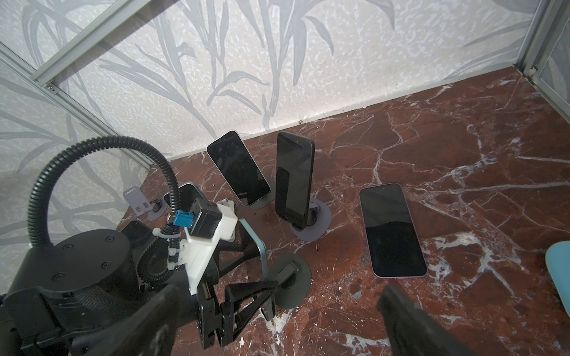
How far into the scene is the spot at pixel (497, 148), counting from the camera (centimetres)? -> 33.0 centimetres
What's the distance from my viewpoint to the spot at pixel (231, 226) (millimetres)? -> 223 millimetres
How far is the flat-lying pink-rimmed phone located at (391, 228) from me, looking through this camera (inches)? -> 12.7 inches
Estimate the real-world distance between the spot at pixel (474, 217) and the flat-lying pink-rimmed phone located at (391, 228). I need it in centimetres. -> 11.2 centimetres
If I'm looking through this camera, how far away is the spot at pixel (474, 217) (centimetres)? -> 29.3 centimetres
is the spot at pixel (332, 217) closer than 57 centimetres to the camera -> yes
